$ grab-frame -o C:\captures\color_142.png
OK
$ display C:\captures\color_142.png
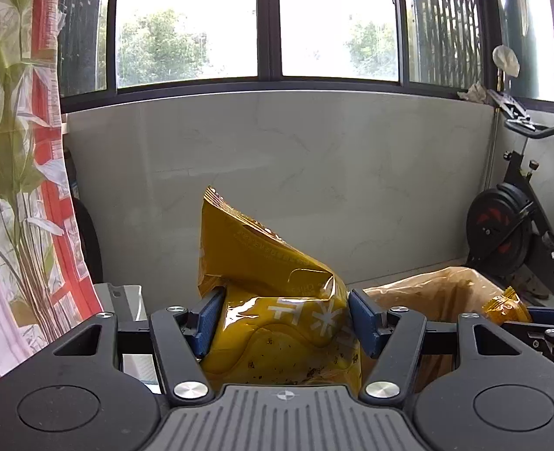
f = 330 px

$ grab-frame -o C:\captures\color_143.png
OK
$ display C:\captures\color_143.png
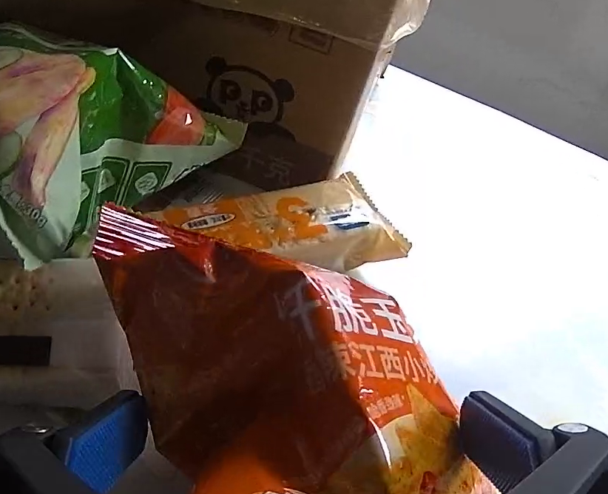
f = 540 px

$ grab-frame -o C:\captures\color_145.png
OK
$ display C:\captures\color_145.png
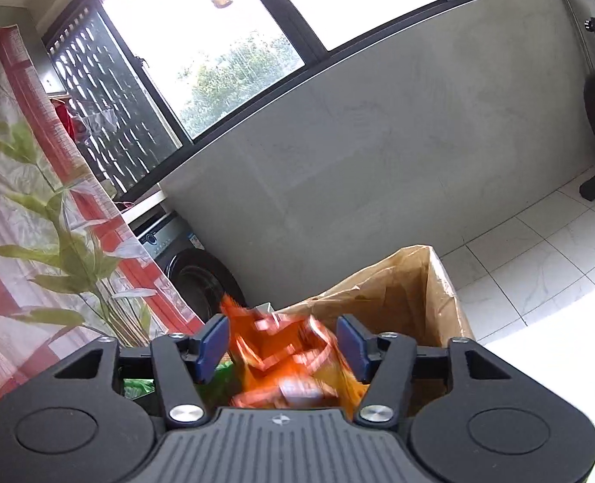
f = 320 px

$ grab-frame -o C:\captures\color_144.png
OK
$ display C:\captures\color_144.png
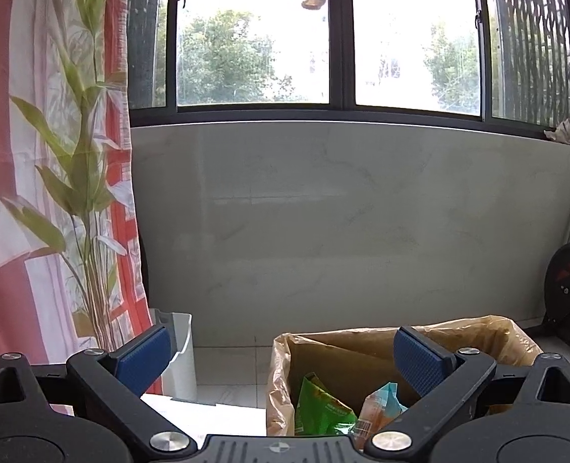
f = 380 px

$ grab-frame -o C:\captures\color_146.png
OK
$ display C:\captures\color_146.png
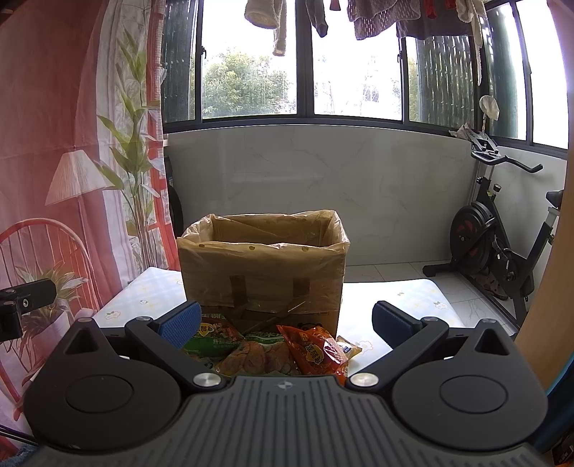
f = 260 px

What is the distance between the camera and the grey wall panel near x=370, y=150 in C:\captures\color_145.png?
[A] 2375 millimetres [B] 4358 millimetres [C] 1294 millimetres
[C]

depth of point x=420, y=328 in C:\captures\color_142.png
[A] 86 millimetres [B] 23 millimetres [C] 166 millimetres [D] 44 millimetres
[A]

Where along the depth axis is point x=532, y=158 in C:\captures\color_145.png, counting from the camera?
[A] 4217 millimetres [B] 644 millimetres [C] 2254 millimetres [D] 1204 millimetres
[D]

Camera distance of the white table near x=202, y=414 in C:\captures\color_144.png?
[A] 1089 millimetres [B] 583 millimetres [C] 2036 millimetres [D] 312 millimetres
[B]

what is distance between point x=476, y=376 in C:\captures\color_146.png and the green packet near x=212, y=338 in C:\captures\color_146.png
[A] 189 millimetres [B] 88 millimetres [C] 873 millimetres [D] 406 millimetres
[D]

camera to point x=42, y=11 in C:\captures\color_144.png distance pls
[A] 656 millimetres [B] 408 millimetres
[B]

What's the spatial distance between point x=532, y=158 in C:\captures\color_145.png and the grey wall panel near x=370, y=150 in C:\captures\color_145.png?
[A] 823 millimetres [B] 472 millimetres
[A]

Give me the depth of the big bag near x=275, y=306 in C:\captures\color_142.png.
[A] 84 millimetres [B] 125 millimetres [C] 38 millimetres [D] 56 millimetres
[B]

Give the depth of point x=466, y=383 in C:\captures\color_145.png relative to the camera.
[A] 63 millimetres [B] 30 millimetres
[A]

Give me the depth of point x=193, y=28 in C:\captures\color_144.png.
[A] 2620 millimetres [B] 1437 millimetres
[B]

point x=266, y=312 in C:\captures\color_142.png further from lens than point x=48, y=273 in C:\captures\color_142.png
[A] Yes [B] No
[B]

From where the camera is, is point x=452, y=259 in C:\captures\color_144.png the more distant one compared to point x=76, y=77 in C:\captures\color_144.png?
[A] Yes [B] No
[A]

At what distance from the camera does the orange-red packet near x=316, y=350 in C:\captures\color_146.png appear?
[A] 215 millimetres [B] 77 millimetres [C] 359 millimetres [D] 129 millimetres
[C]

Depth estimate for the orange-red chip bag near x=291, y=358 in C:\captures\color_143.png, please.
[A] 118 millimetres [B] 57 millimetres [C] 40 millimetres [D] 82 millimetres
[A]

